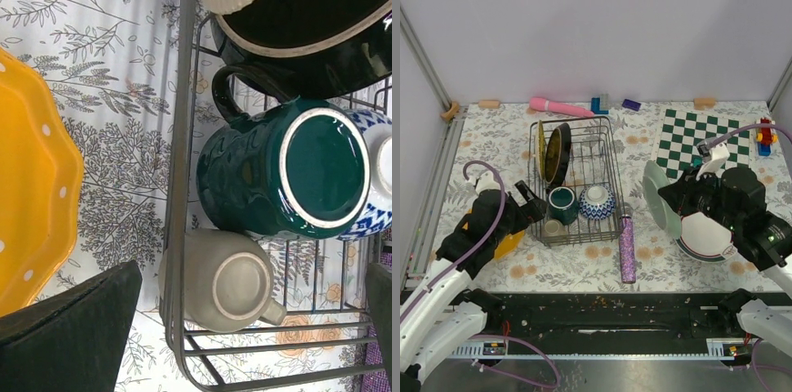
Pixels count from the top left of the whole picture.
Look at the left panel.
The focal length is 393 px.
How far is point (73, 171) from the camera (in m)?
0.237
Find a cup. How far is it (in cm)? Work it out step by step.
Location: (222, 277)
Edges: (234, 233), (234, 331)
Size in pixels = 331 - 233 = 98 px
Real size ≈ 5.8 cm
Depth = focal length · real size / size in pixels = 393 · 5.8 / 98 = 23.3 cm
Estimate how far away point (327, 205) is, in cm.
22.7
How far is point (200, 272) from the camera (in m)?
0.225
